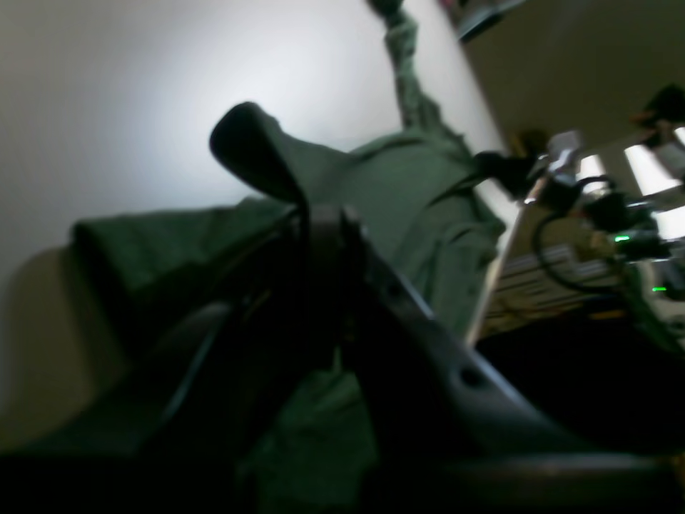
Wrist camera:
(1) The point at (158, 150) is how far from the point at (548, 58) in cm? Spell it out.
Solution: two hundred forty centimetres
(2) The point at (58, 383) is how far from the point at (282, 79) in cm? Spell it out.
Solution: twenty-six centimetres
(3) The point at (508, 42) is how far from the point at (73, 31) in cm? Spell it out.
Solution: two hundred thirty-eight centimetres
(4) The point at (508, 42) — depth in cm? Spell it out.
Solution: two hundred nine centimetres
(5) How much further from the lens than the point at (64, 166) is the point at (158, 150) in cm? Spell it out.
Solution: four centimetres
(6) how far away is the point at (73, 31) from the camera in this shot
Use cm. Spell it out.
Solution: seventeen centimetres
